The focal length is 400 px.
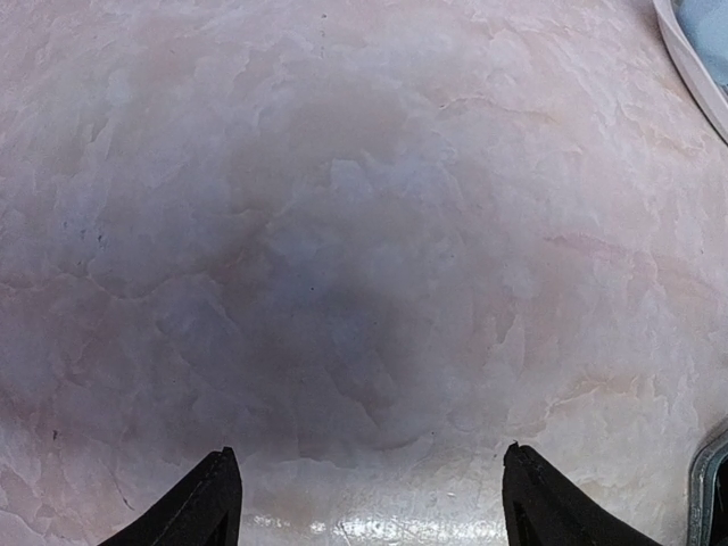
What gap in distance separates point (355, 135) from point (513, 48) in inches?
4.15

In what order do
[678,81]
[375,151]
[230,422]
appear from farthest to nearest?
[678,81], [375,151], [230,422]

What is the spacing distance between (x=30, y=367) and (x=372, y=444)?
155 millimetres

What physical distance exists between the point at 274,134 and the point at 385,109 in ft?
0.162

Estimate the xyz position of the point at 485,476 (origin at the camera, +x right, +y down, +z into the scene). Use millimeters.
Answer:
(49, 82, 144)

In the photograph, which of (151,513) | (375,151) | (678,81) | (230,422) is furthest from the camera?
(678,81)

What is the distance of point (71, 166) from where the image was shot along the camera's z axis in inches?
5.90

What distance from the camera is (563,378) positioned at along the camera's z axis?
0.154 meters

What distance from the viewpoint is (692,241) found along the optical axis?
0.569 ft

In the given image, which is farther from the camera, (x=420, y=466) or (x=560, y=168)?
(x=560, y=168)

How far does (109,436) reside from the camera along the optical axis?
0.133m

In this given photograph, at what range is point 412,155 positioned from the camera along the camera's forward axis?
164 millimetres

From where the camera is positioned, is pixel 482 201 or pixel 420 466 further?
pixel 482 201

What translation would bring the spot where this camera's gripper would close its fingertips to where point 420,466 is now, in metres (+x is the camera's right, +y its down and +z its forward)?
(0.020, 0.024, 0.049)

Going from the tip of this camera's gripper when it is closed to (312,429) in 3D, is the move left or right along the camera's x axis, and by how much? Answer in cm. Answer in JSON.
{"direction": "left", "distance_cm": 2.1}

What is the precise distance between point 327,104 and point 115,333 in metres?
0.132

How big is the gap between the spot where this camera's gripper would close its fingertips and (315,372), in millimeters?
57

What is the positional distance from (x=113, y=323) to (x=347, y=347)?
9.7cm

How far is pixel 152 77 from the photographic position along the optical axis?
16.1 centimetres

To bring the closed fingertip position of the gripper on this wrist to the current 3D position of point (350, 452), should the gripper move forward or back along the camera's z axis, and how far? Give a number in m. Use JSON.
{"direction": "forward", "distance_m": 0.048}

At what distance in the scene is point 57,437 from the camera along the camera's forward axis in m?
0.129

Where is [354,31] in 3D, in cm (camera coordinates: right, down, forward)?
(-0.5, -12.0, 17.4)

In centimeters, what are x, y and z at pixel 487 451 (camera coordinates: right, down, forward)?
(4.9, 7.1, 14.6)

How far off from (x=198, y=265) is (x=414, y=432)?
0.106 metres

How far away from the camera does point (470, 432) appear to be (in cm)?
14.7

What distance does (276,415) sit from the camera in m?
0.142

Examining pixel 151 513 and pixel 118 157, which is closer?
pixel 151 513
